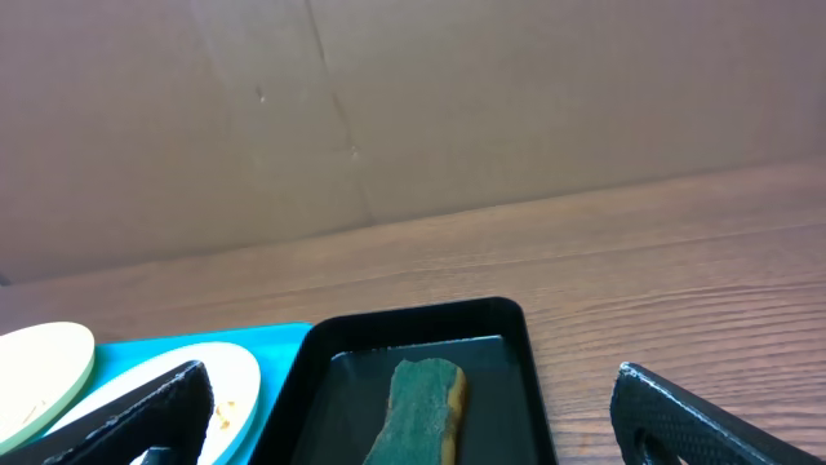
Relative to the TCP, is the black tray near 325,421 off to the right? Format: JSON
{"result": false}

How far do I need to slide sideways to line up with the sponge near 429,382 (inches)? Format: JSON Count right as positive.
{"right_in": 0.5}

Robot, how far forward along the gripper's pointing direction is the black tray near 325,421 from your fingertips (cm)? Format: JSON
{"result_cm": 15.8}

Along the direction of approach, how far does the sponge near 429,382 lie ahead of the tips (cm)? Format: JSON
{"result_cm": 15.6}

